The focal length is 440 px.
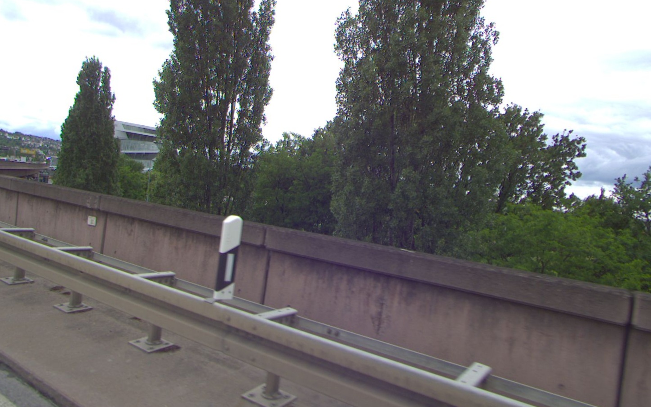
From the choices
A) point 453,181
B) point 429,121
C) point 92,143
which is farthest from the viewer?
point 92,143

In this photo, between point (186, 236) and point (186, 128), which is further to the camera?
point (186, 128)

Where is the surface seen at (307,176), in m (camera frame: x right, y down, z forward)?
(-1.06, -1.52, 25.86)

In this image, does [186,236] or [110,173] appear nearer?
[186,236]

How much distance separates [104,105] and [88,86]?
3187 mm

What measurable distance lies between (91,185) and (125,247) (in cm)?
5317

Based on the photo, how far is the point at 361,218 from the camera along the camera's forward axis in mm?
14073

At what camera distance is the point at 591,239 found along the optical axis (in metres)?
16.1

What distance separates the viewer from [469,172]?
46.3 ft

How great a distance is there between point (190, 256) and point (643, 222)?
23936 millimetres

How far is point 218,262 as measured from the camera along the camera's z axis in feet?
16.1

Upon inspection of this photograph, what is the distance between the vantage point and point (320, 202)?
25.4 m

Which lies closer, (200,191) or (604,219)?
(200,191)

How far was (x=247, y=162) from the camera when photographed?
2229 cm

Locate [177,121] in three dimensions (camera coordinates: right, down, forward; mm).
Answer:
(-6839, -3667, 20646)

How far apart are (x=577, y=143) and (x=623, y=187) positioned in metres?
3.95

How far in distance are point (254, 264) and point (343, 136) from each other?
10792 mm

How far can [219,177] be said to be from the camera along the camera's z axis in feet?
70.0

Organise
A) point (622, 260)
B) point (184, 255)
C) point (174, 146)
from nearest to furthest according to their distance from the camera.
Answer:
point (184, 255), point (622, 260), point (174, 146)

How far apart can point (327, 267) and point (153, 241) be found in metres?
2.62

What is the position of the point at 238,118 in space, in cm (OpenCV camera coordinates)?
(-463, -432, 2360)

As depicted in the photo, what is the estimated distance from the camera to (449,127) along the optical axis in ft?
44.0

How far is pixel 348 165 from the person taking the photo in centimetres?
1509
